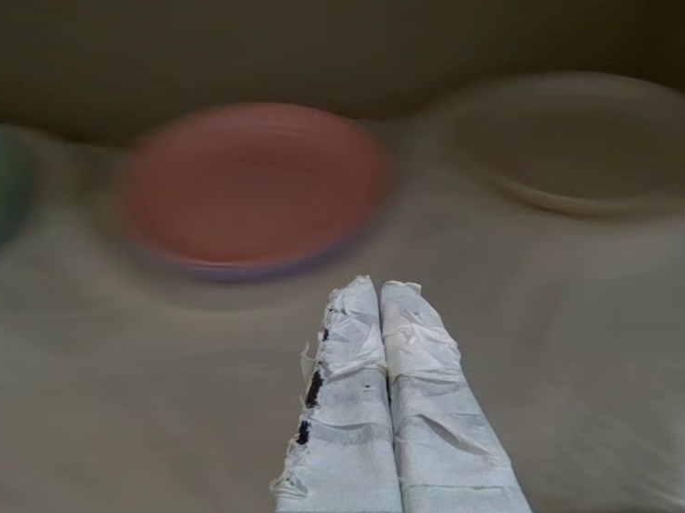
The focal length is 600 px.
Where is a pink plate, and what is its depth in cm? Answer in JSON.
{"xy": [255, 180], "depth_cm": 47.9}
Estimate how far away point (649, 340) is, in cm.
43.3
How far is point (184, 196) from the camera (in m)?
0.46
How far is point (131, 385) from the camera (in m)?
0.40
